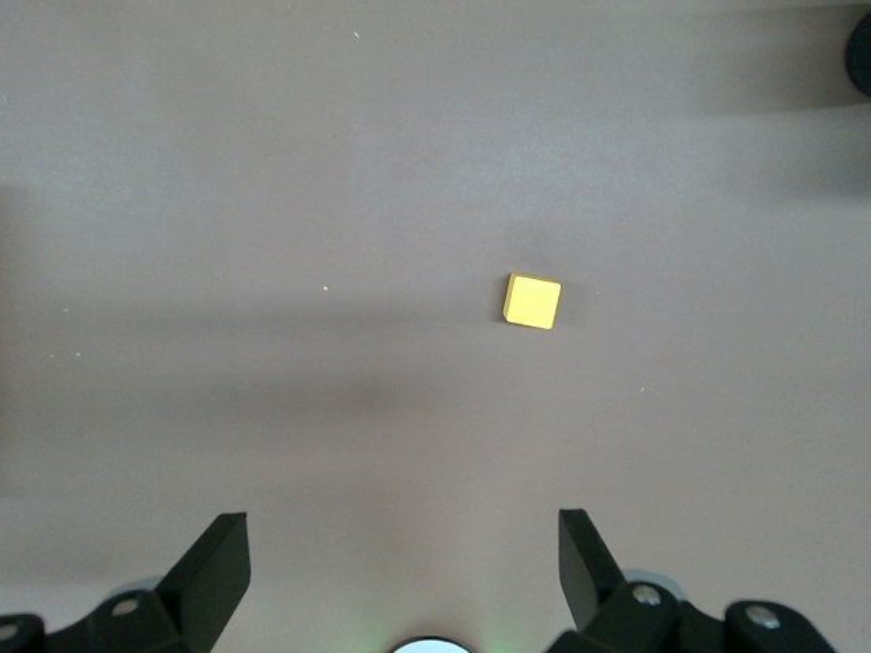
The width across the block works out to 5.5 centimetres.
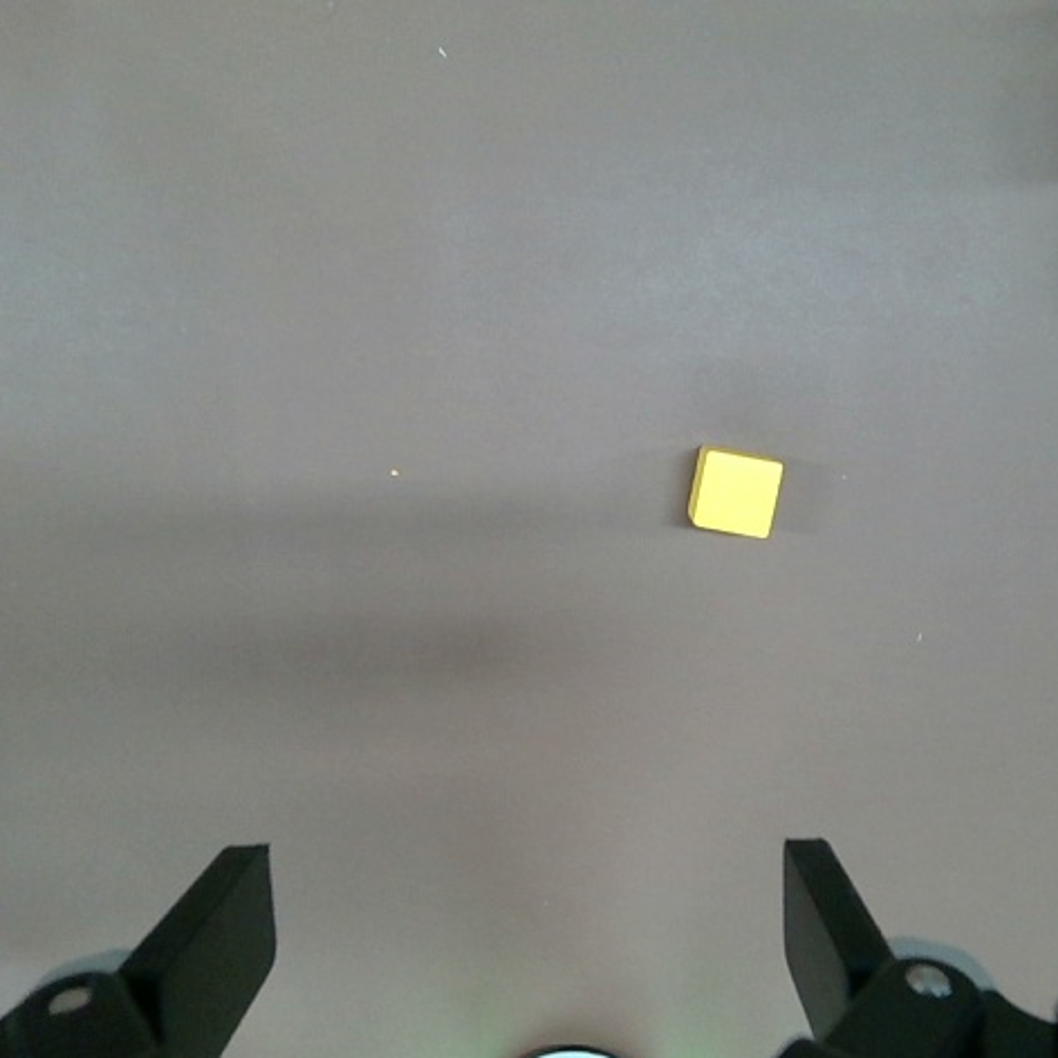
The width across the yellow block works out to 5.5 centimetres.
